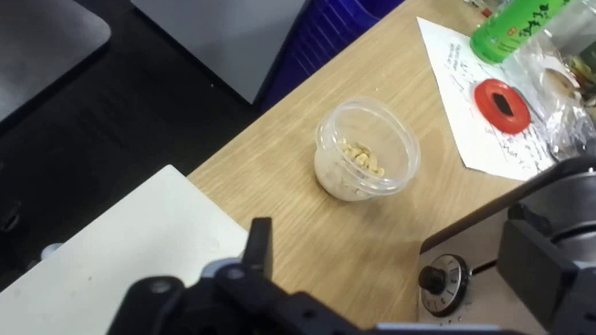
How far is the spot at pixel 555,27 away from the spot at pixel 81,144? [inches] Just the number.
44.2
In this photo, does the spot at pixel 81,144 lie less than 80 inches from the point the shot was taken from?
Yep
camera to the spot at pixel 555,27 distance pls
[inches] Just the number.
28.5
What's the distance from my viewpoint to the spot at pixel 69,167? [inches] Just the number.
43.4
Give the 3D distance separating the spot at pixel 488,88 and the spot at pixel 119,136. [inches] Just the number.
38.9
How far is the spot at pixel 69,167 from the spot at pixel 307,147? [inches] Just the number.
36.3
How far into the scene is the spot at pixel 488,88, counting from the camera? [inches] Just the number.
22.9
Which object, the spot at pixel 307,147 or the spot at pixel 119,136, has more distance to the camera?
spot at pixel 119,136
